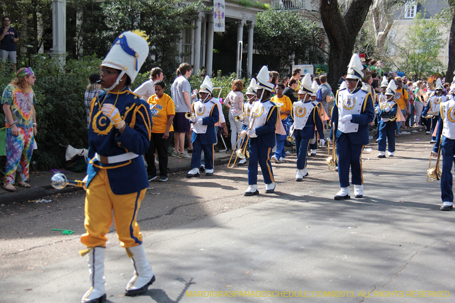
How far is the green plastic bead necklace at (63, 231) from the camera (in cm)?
540.2
